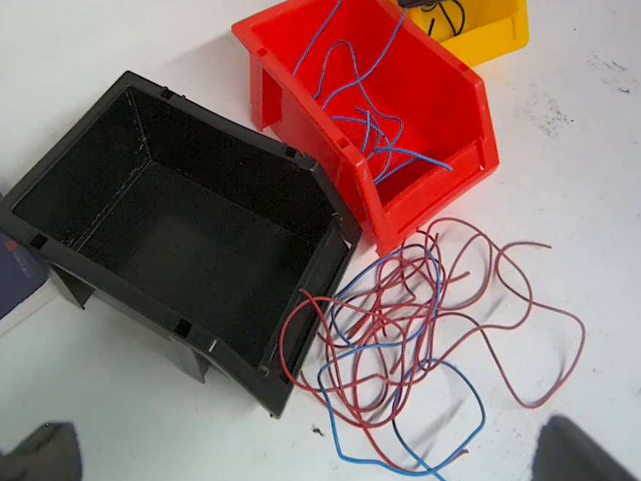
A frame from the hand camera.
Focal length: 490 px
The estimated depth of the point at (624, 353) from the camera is 0.35 m.
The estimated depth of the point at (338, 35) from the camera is 0.41 m.
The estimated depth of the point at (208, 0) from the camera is 0.46 m.
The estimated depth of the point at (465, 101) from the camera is 0.35 m.
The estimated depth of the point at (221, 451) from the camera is 0.30 m.
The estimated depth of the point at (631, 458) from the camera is 0.32 m.
